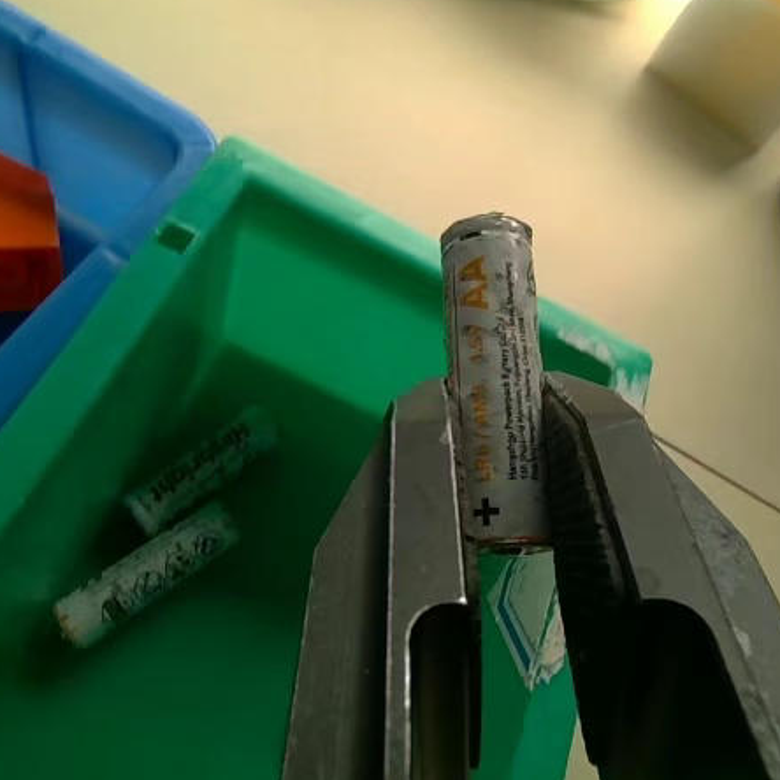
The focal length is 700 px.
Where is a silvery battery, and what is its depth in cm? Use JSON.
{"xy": [178, 552], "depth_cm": 17.9}
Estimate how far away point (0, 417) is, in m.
0.134
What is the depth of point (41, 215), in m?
0.195
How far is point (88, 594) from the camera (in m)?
0.167
